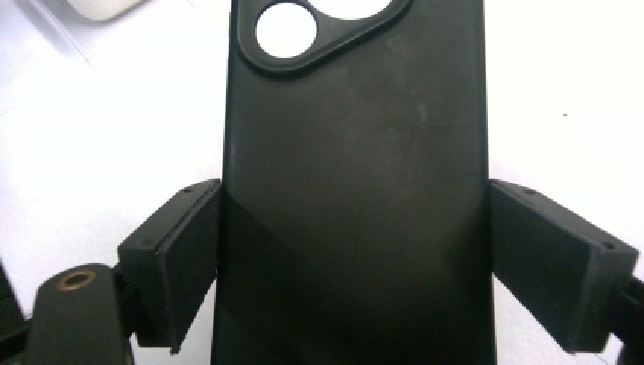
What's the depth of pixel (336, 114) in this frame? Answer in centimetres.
Maybe 8.1 centimetres.
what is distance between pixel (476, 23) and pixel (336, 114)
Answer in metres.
The distance is about 0.044 metres.
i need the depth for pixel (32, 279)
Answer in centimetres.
Estimated at 18.9 centimetres.
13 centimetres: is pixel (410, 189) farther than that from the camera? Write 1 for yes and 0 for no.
0
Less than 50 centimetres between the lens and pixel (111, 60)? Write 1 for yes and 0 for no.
1
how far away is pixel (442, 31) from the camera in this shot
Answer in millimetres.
83 millimetres.
